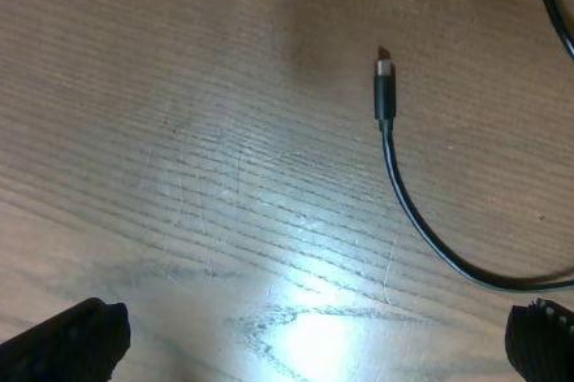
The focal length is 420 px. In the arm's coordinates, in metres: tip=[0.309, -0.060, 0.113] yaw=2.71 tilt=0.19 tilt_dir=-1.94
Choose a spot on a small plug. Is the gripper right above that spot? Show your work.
Small plug: at (384, 76)
Where the gripper would land: (322, 177)
Error right in the image ≈ 0.029 m
Error up in the image ≈ 0.051 m
Image right, in the arm's axes = (cos(yaw), sin(yaw)) = (cos(2.71), sin(2.71)) = (-0.908, 0.418)
Image up, in the arm's axes = (-sin(yaw), cos(yaw)) = (-0.418, -0.908)
Move = error right × image right + error up × image up = 0.029 × (-0.908, 0.418) + 0.051 × (-0.418, -0.908) = (-0.048, -0.034) m
Goal = tip + move = (0.309, -0.060) + (-0.048, -0.034) = (0.261, -0.094) m
Distance to move = √((-0.048)² + (-0.034)²) = 0.059 m
Lined up (within 0.02 m)? 0.059 ≥ 0.02, so no
